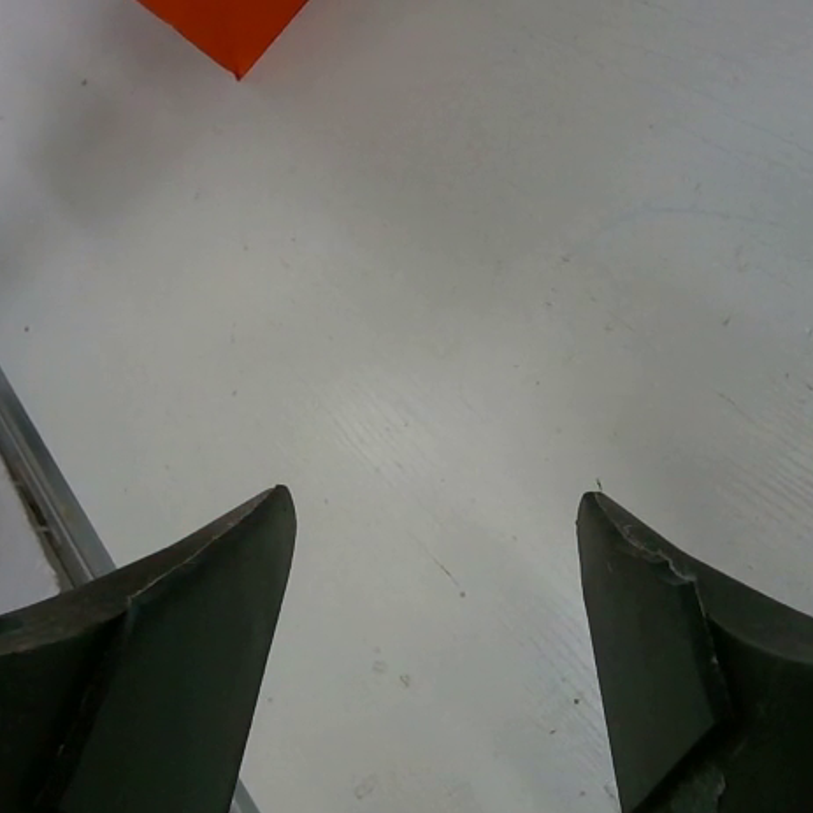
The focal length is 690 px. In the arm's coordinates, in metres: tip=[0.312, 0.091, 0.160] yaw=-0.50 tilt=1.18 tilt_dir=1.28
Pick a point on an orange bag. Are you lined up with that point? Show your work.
Orange bag: at (230, 30)
Going straight down, the gripper lands at: (615, 553)
Error right in the picture ~ -0.219 m
Error up in the picture ~ 0.326 m
Picture right, in the arm's axes = (cos(yaw), sin(yaw)) = (cos(-0.50), sin(-0.50)) = (0.878, -0.479)
Picture up, in the arm's axes = (-sin(yaw), cos(yaw)) = (0.479, 0.878)
Move = error right * picture right + error up * picture up = -0.219 * (0.878, -0.479) + 0.326 * (0.479, 0.878) = (-0.036, 0.391) m
Target = tip + move = (0.312, 0.091) + (-0.036, 0.391) = (0.276, 0.482) m
Length of the move = sqrt((-0.036)**2 + 0.391**2) = 0.393 m
Lined up (within 0.02 m)? 0.393 >= 0.02, so no
